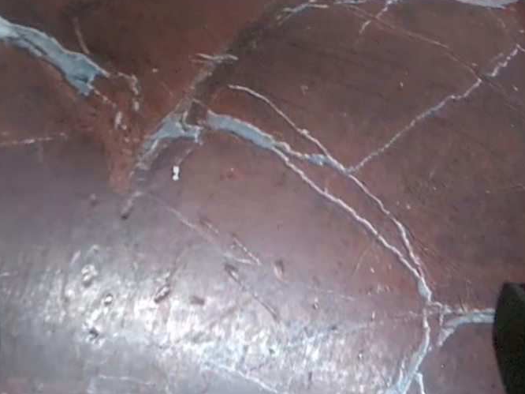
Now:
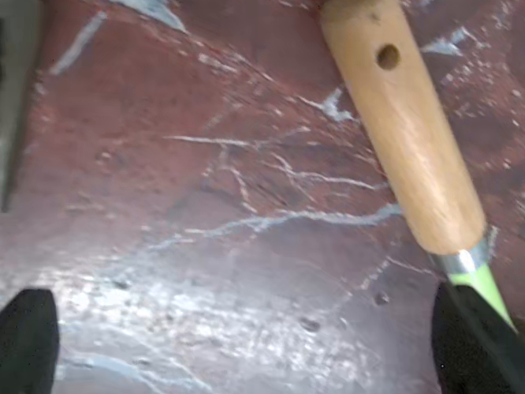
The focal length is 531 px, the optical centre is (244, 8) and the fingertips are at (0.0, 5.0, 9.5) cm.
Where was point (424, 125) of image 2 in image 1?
out of view
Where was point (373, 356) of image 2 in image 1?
[502, 149]
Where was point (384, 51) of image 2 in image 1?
out of view
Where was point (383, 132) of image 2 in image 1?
out of view
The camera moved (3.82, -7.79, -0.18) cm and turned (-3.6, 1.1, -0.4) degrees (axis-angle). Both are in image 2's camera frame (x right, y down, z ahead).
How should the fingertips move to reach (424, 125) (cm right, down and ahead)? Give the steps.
In image 1: out of view, so can't triangulate
Depth by eye ≈ 15.1 cm
Right of the camera ≈ 5.1 cm
Down from the camera ≈ 3.1 cm
From the fingertips = (right, down, depth) - fingertips = (5.1, 3.1, 15.1) - (0.0, 5.0, 9.5) = (5.1, -1.9, 5.6) cm
Between the fingers? no
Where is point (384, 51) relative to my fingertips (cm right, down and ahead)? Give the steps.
In image 1: out of view, so can't triangulate
Depth by eye ≈ 14.9 cm
Right of the camera = (x - centre x) · depth / focal length = (384 - 244) · 14.9 / 531 = 3.9 cm
Down from the camera = (y - centre y) · depth / focal length = (51 - 8) · 14.9 / 531 = 1.2 cm
From the fingertips = (right, down, depth) - fingertips = (3.9, 1.2, 14.9) - (0.0, 5.0, 9.5) = (3.9, -3.8, 5.4) cm
Between the fingers? no
